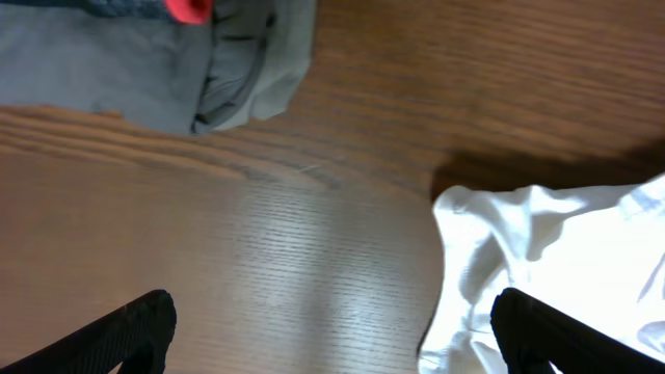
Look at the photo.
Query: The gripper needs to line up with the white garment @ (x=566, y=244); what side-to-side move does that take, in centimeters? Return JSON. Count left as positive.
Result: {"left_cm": -15.4}
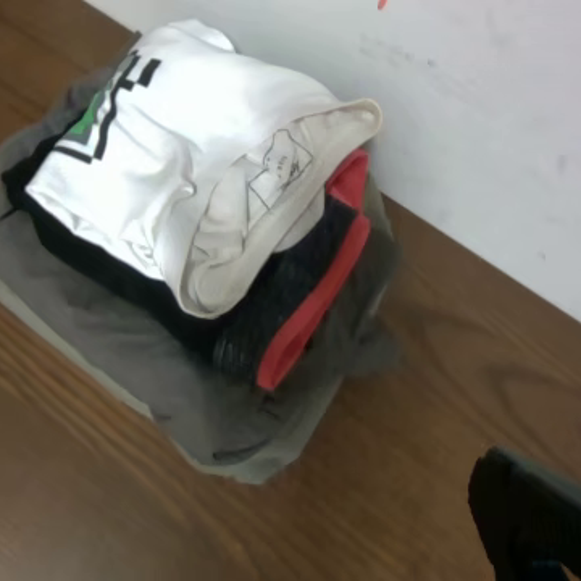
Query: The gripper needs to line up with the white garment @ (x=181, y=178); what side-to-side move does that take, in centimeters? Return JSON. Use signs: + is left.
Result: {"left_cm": 3.1}
